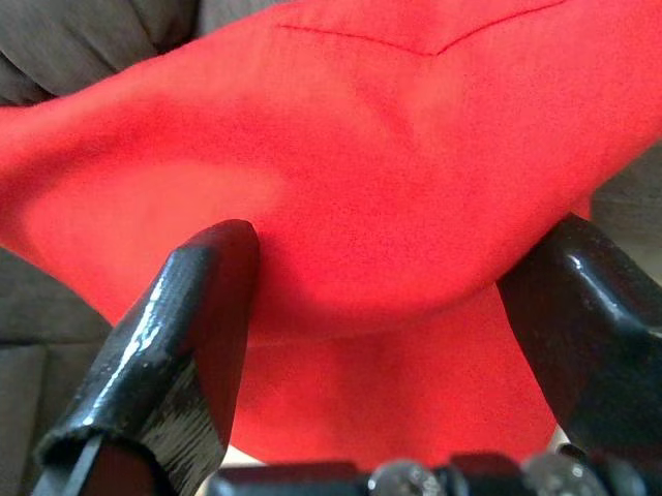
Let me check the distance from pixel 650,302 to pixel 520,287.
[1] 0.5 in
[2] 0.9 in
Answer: 2
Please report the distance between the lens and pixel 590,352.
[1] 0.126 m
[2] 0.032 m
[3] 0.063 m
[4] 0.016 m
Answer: 3
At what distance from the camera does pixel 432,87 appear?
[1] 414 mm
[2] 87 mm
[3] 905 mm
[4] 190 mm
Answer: 2
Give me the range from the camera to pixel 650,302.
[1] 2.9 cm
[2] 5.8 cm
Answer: 2
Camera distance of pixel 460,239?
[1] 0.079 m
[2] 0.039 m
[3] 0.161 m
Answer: 1
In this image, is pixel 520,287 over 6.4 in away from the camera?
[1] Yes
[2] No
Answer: 2
